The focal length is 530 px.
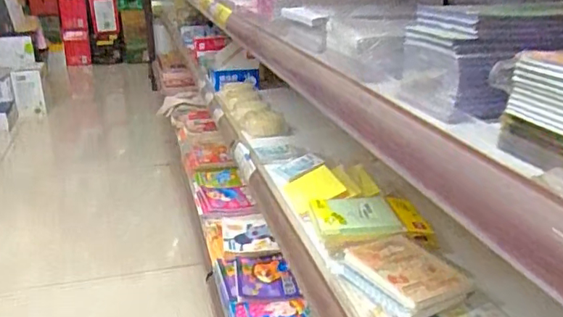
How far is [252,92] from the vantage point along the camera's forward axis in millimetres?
1452

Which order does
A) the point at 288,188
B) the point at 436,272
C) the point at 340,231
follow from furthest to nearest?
the point at 288,188
the point at 340,231
the point at 436,272

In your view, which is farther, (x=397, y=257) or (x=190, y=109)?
(x=190, y=109)

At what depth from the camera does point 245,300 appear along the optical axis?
3.286ft

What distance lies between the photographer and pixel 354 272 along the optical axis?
1.964ft

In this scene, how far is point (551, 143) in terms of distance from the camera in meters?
0.301

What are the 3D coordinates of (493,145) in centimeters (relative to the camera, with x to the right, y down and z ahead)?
(13.1, -0.8, 33.7)

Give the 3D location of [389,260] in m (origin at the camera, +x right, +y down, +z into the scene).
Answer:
(0.124, 0.116, 0.616)

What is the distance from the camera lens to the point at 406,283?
57.2cm

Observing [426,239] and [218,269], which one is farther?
[218,269]

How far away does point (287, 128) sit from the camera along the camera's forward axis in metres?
1.176

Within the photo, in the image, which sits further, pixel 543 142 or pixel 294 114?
pixel 294 114

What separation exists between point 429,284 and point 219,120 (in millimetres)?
838

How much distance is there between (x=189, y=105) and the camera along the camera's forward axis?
2353 millimetres

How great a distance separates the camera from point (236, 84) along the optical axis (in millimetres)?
1499

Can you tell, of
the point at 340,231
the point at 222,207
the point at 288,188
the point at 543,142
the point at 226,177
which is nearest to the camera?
the point at 543,142

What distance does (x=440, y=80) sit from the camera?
1.287 feet

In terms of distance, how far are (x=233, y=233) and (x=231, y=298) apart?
0.724 feet

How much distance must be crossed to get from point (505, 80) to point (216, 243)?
96.7cm

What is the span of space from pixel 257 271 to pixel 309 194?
327 mm

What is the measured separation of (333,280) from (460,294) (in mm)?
135

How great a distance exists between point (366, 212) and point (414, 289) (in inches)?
6.10

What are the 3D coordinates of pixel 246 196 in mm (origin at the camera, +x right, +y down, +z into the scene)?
(-96, 102, 1444)
